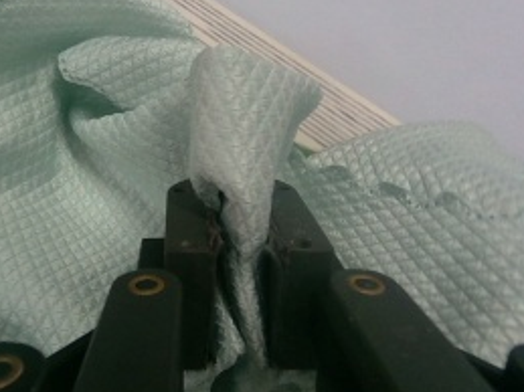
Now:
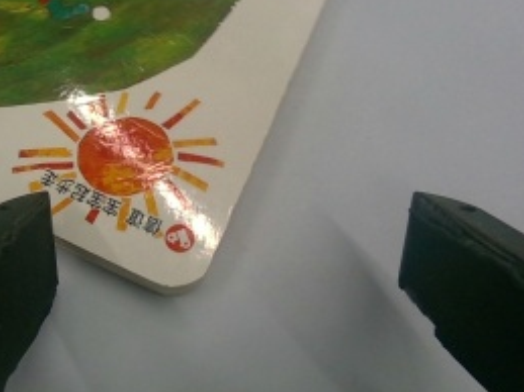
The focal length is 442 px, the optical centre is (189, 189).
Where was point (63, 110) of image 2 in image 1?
moved
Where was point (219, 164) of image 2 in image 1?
hidden
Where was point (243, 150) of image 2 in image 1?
hidden
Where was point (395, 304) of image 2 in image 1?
out of view
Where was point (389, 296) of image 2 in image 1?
out of view
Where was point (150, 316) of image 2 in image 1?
out of view
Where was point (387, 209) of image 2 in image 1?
hidden
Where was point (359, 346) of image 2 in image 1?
out of view
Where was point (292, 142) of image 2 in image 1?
hidden
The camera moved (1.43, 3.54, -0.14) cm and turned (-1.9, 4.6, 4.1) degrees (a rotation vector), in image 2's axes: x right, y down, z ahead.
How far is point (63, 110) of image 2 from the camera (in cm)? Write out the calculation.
Same point in image 1: it moved, so can't triangulate
Depth ≈ 11.6 cm
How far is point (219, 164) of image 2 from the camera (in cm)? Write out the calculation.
Same point in image 1: hidden, so can't triangulate
Depth ≈ 11.2 cm
